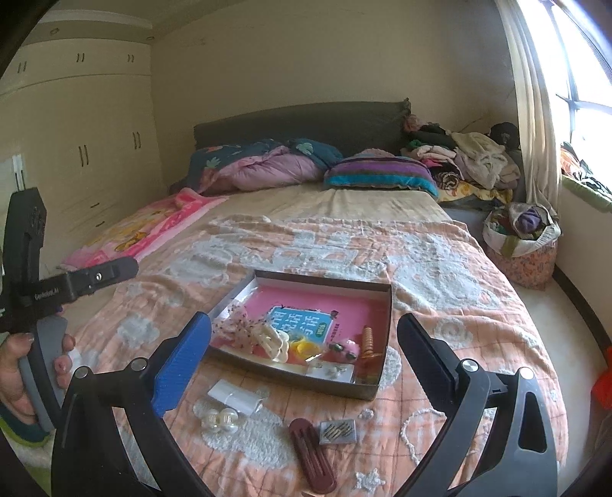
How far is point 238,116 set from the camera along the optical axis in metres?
2.08

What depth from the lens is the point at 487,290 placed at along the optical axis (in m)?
0.40

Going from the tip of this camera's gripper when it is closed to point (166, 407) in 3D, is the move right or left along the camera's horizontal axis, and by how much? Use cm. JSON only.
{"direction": "left", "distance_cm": 5.0}

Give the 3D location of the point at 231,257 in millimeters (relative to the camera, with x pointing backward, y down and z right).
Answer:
(-657, 18, -211)

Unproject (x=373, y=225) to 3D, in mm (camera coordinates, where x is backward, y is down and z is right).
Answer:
(-759, -84, 232)

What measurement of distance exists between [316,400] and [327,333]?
0.12 m

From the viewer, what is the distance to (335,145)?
6.269 feet

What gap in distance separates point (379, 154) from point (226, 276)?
1293 mm

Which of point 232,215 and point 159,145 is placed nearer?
point 232,215

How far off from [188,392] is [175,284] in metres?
0.32

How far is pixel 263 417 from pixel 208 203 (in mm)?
1191

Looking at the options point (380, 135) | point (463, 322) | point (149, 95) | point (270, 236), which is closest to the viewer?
point (463, 322)

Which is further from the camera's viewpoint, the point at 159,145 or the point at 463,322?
the point at 159,145

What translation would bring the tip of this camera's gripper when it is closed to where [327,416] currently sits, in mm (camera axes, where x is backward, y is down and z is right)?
(-120, 179, 29)

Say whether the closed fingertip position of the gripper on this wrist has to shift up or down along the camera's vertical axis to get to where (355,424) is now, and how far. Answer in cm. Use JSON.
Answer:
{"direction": "down", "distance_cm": 18.4}

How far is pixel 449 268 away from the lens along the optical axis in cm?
49.8

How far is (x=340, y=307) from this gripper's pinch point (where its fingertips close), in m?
0.32

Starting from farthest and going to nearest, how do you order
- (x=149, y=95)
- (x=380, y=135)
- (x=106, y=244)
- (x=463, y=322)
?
1. (x=149, y=95)
2. (x=380, y=135)
3. (x=106, y=244)
4. (x=463, y=322)

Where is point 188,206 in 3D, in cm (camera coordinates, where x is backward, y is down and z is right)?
(-106.2, -22.1, -58.0)

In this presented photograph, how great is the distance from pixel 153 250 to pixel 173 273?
0.27 m

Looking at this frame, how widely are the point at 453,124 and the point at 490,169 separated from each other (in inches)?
32.83

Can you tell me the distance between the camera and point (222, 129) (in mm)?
2090

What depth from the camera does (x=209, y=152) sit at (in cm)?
141.2

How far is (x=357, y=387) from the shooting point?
0.25 m

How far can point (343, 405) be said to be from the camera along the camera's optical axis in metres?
0.26

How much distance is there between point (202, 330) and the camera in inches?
4.01

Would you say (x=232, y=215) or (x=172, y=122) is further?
(x=172, y=122)
